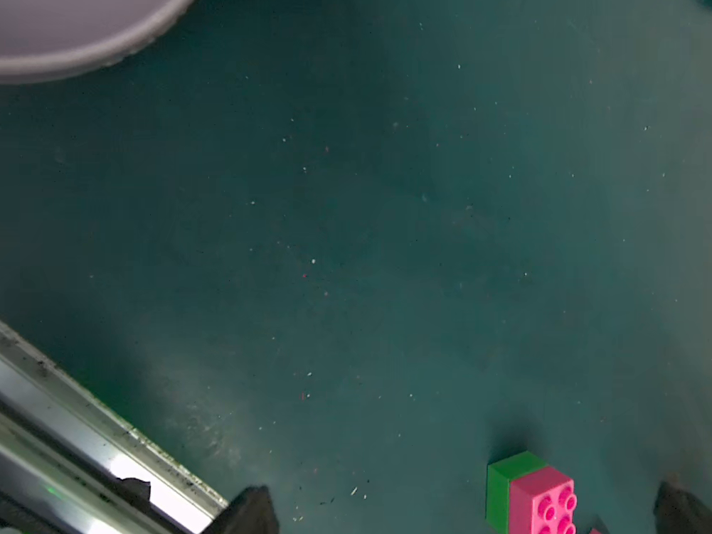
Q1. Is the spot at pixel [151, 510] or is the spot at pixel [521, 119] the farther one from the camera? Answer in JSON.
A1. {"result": "spot at pixel [521, 119]"}

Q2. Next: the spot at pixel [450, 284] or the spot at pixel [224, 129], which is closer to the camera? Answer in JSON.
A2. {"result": "spot at pixel [224, 129]"}

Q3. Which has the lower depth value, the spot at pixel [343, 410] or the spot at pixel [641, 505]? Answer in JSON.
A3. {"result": "spot at pixel [343, 410]"}

